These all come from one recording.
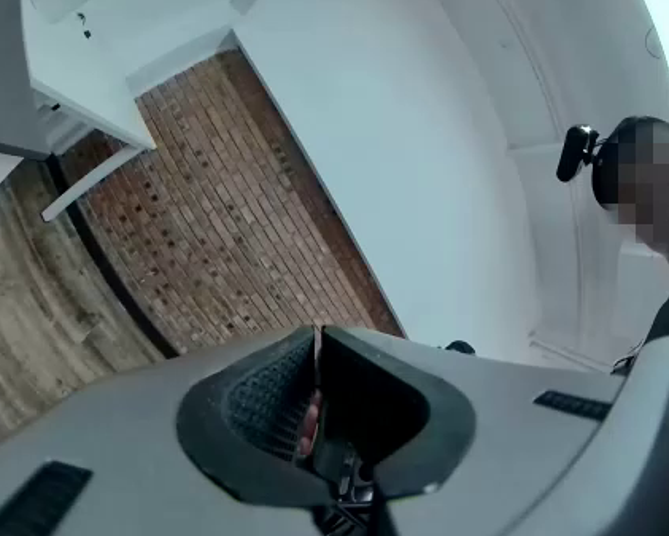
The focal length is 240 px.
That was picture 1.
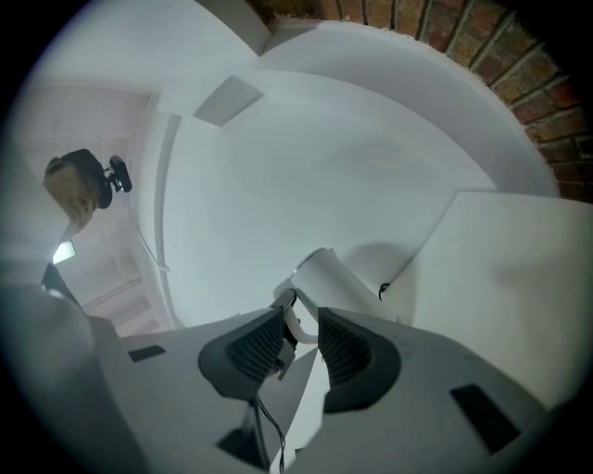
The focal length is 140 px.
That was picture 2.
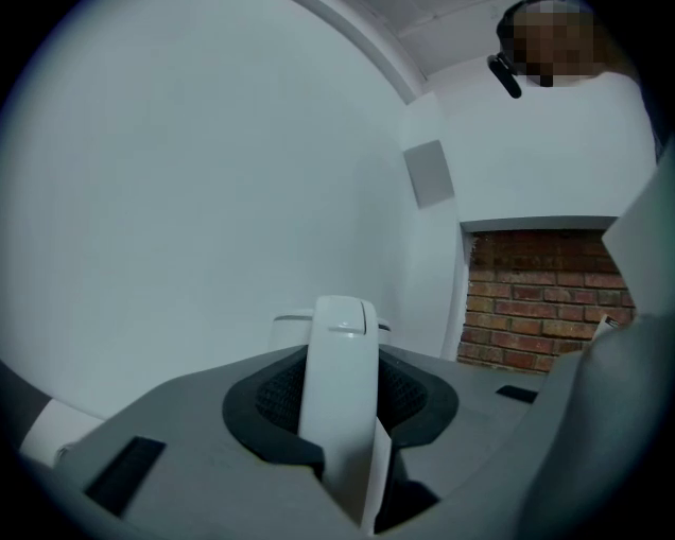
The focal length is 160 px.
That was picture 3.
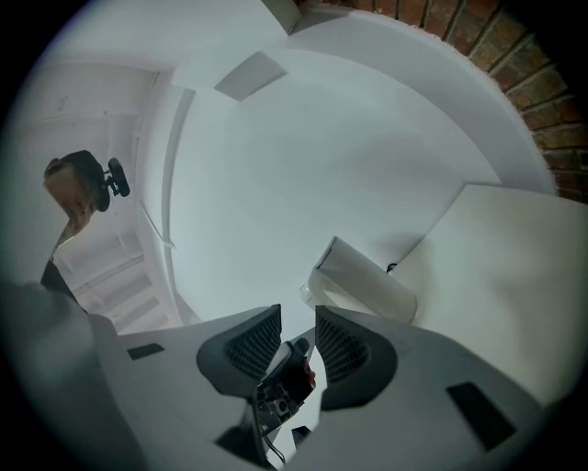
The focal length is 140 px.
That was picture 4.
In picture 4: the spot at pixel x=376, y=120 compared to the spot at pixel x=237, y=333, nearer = spot at pixel x=237, y=333
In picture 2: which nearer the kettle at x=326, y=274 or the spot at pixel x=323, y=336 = spot at pixel x=323, y=336
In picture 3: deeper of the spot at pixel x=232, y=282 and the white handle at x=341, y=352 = spot at pixel x=232, y=282
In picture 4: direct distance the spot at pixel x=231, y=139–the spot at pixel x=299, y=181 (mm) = 346
